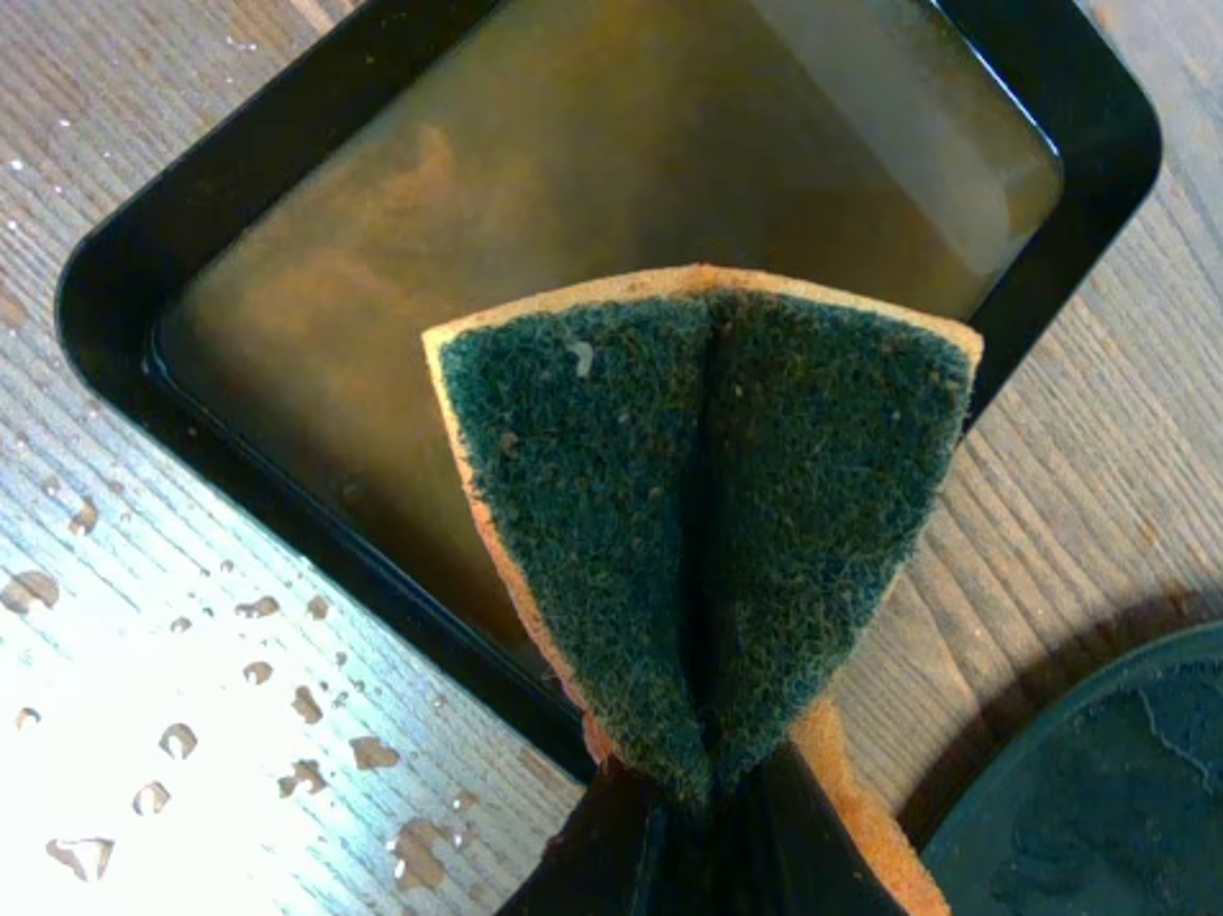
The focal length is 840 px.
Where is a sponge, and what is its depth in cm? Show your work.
Location: (703, 411)
Endpoints: (507, 583), (951, 448)
Apparent size = √((951 - 507)² + (583 - 448)²) = 464 px
Real size ≈ 4.2 cm
Depth = focal length × real size / apparent size = 840 × 4.2 / 464 = 7.6 cm
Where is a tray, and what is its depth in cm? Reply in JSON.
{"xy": [185, 219], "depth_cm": 19.2}
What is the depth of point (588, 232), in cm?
24.5
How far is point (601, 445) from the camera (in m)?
0.075
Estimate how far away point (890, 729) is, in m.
0.279
